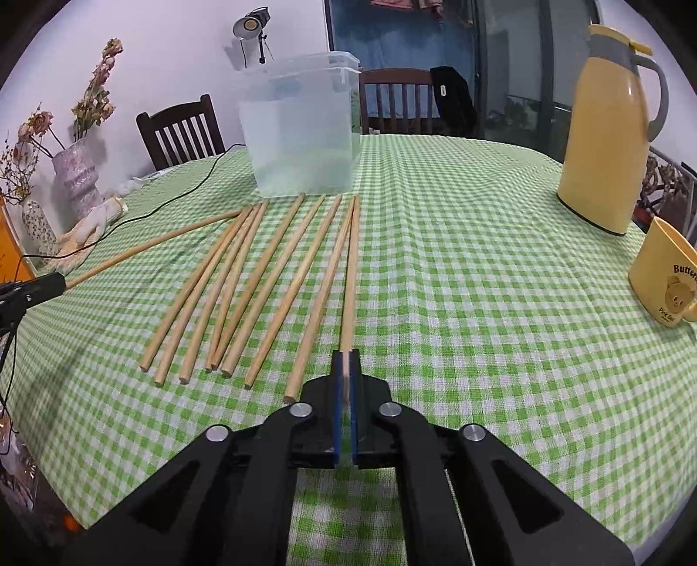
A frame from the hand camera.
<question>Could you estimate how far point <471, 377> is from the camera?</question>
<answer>13.3 cm</answer>
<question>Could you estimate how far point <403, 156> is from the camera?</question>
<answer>43.0 cm</answer>
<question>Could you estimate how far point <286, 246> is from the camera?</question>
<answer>23.9 cm</answer>
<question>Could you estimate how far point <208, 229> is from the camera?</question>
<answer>29.1 cm</answer>
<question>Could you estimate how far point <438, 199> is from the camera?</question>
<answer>29.3 cm</answer>
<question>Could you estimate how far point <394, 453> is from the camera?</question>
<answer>6.4 cm</answer>
